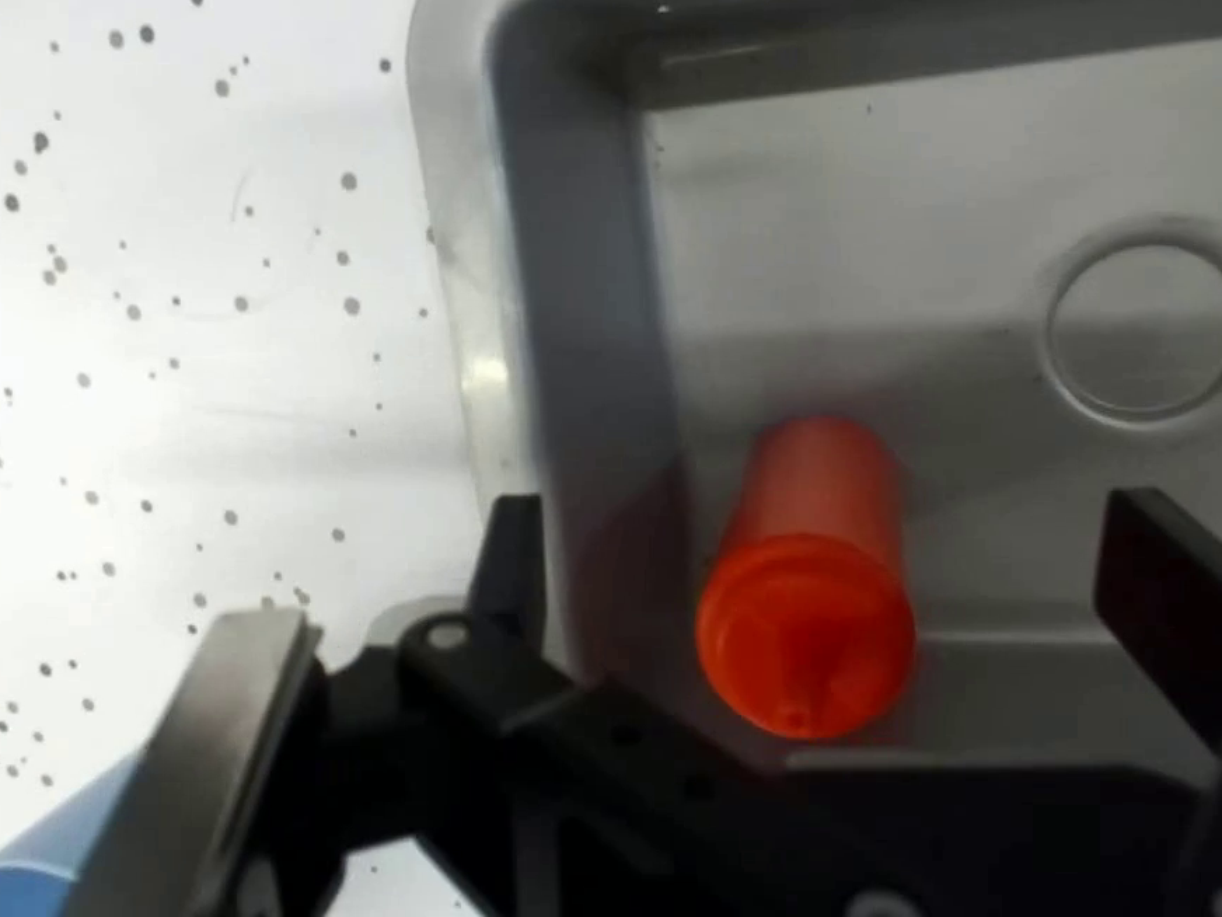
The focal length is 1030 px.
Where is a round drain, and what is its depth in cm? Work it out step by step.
Pixel: (1152, 323)
Edges: (1117, 238), (1176, 416)
Size in the image = sqrt((1176 - 1117)^2 + (416 - 238)^2) = 188 px
True size ≈ 3.9 cm
Depth = focal length * true size / size in the image = 1030 * 3.9 / 188 = 21.4 cm
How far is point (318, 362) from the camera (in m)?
0.185
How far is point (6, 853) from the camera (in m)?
0.144
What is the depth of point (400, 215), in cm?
17.3
